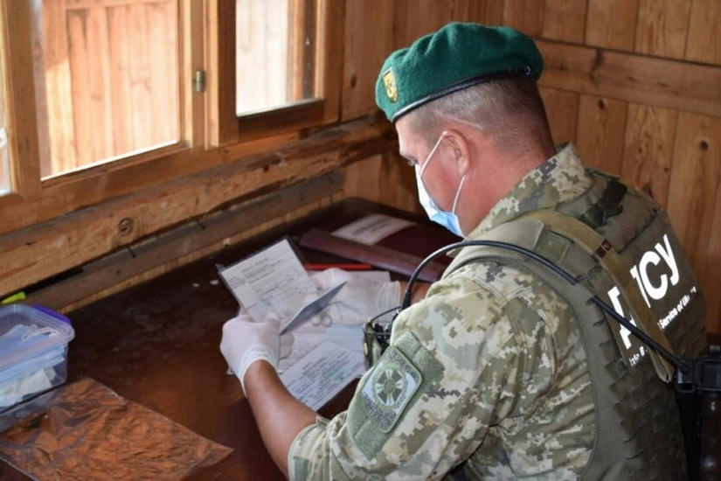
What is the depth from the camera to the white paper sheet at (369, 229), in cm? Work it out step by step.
Opposite edges: (332, 234), (415, 222)
True size across the line of sight ≈ 20.4 cm
Size in pixels = √((415 - 332)² + (234 - 222)²) = 84 px
Focal length ≈ 950 px
Distance = focal length · true size / size in pixels = 950 · 20.4 / 84 = 230.7 cm
